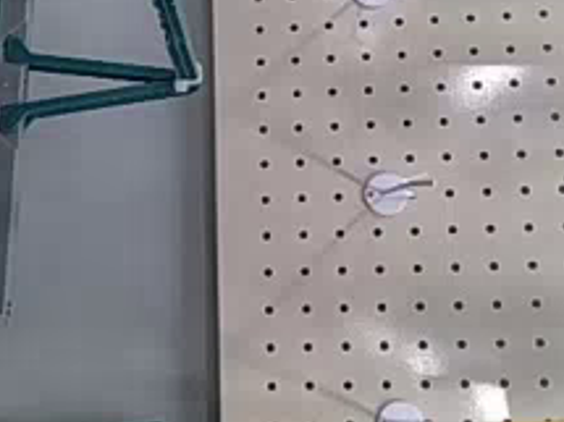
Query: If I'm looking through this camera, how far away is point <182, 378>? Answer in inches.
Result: about 18.6 inches
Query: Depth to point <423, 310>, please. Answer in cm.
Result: about 45.2 centimetres
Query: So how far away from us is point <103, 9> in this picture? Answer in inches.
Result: about 19.9 inches
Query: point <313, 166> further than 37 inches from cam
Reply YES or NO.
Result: NO
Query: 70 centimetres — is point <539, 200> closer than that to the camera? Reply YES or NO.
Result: YES
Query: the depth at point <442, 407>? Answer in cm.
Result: about 44.5 centimetres
